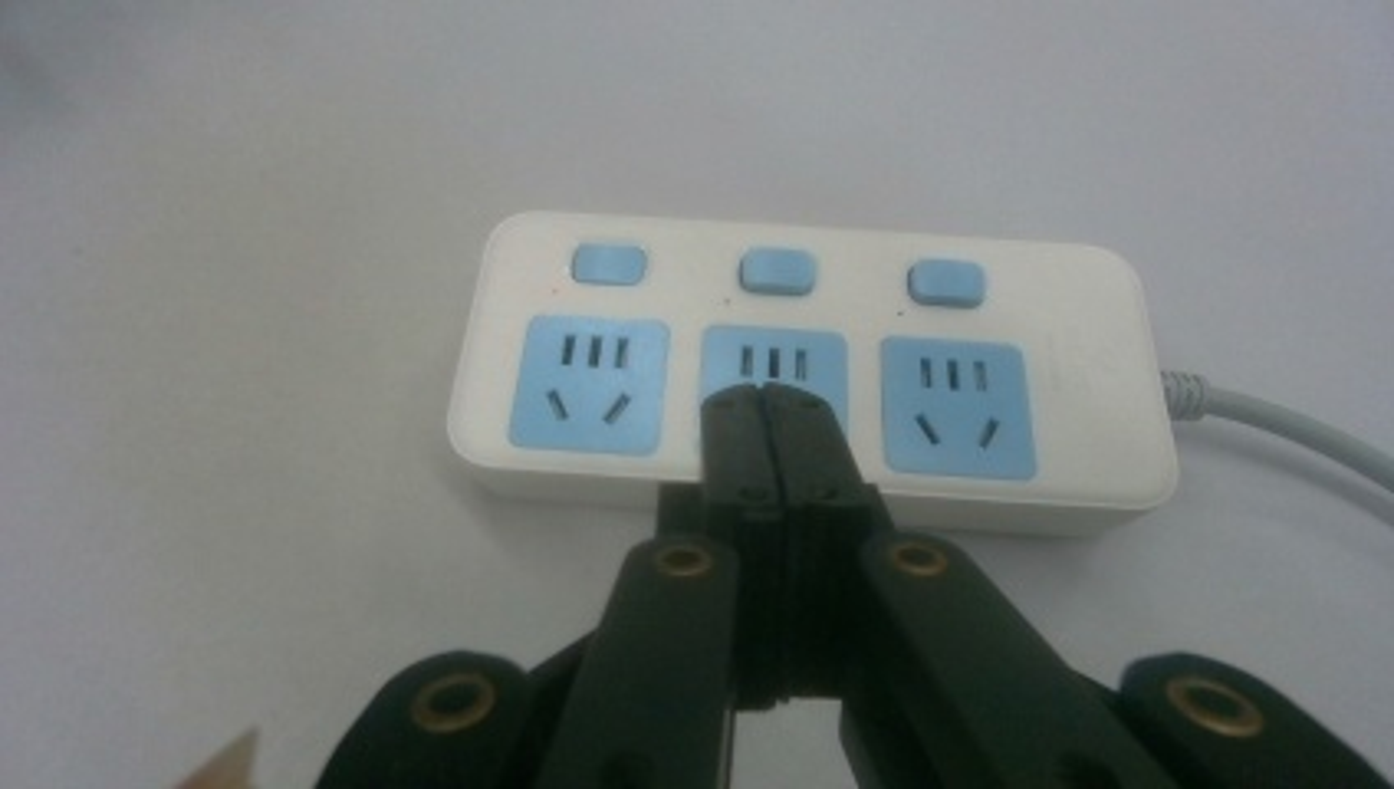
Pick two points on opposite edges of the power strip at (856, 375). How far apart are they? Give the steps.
Real size ≈ 16.4 cm
Edge pixels: (465, 347), (1161, 397)
Size in pixels = √((1161 - 465)² + (397 - 347)²) = 698 px
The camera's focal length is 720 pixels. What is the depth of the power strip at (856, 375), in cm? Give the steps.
Distance = focal length × real size / size in pixels = 720 × 16.4 / 698 = 16.9 cm
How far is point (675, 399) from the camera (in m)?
0.16
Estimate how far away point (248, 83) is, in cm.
24.0
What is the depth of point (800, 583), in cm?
8.2
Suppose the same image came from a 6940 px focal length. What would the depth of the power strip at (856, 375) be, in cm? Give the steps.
Distance = focal length × real size / size in pixels = 6940 × 16.4 / 698 = 163.1 cm
